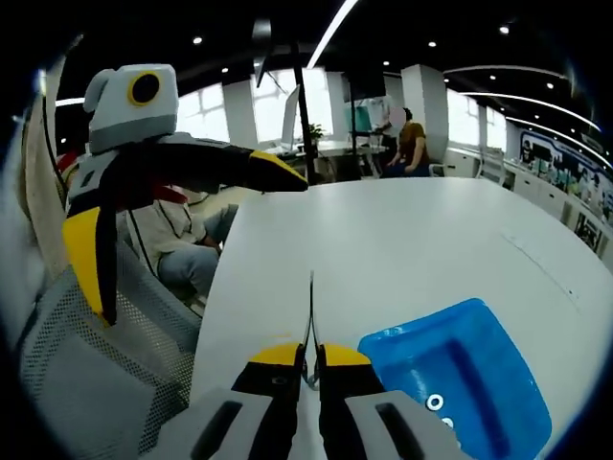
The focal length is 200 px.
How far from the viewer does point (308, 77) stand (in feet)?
9.90

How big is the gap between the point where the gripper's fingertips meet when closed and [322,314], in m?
0.09

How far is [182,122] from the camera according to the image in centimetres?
306.0

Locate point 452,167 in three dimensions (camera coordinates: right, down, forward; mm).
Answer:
(2142, -1147, 2312)

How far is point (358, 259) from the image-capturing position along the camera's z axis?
289 mm

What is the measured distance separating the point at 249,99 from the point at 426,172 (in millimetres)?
3509

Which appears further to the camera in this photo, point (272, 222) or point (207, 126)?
point (207, 126)

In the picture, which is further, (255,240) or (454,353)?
(255,240)

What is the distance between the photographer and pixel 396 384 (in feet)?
0.42

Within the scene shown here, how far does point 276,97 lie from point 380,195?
3.92m

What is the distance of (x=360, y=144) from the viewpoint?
194.8cm

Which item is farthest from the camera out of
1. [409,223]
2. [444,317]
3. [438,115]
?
[438,115]

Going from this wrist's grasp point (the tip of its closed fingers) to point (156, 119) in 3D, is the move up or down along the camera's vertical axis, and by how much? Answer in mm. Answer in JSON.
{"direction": "up", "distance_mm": 155}

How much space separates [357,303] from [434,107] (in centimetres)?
386.6

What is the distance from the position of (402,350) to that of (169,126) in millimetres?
265

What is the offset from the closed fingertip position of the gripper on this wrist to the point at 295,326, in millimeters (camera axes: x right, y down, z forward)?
(-19, 26, 76)

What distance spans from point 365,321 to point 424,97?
12.425ft

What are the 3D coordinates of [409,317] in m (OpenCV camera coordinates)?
(0.108, 0.080, 0.189)

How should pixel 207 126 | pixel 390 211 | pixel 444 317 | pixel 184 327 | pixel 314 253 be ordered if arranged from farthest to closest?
pixel 207 126, pixel 390 211, pixel 314 253, pixel 184 327, pixel 444 317

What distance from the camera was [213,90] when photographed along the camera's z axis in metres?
2.87

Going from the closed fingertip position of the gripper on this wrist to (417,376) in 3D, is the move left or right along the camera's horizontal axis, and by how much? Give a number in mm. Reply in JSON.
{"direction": "right", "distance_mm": 89}

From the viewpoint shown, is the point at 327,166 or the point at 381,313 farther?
the point at 327,166

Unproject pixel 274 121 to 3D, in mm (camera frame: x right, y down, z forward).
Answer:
(-693, -2415, 3418)

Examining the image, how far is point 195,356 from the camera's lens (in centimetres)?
16.6

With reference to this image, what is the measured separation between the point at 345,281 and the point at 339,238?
0.356 feet

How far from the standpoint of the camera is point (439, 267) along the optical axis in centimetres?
24.7

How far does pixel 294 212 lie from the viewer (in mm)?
463
